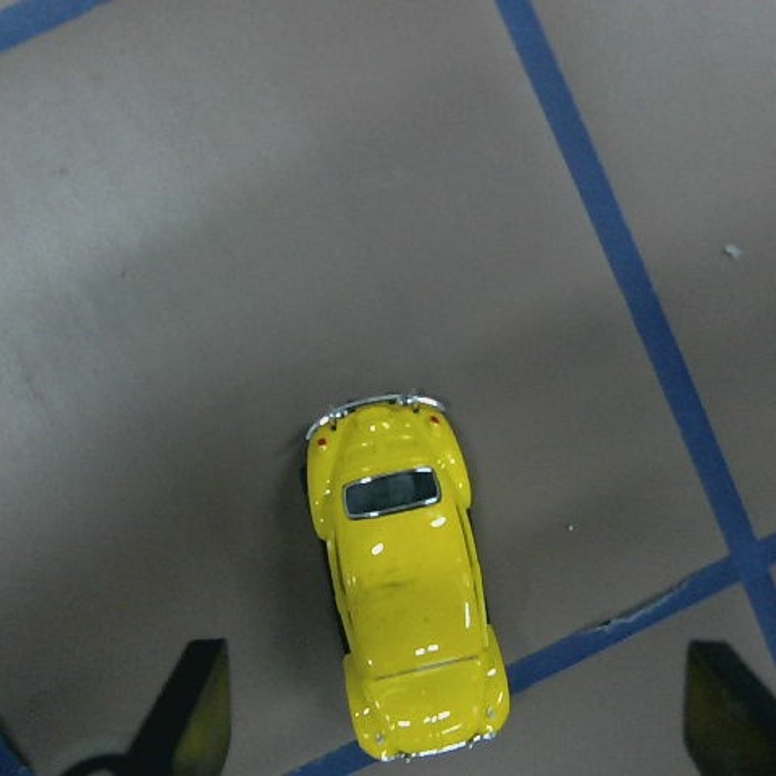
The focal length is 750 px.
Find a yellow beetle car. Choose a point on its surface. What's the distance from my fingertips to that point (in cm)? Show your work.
Where the fingertips would meet: at (450, 659), depth: about 16.0 cm
Yellow beetle car: at (385, 469), depth: about 19.4 cm
Ahead = object depth - fingertip depth = 19.4 - 16.0 = 3.4 cm
Right of the fingertips: about -1.4 cm
Down from the fingertips: about -3.7 cm
Total distance = sqrt(ahead^2 + right^2 + down^2) = sqrt(3.4^2 + (-1.4)^2 + (-3.7)^2) = 5.2 cm
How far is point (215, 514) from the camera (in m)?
0.208
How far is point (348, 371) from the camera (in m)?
0.204
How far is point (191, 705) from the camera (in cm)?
12.1
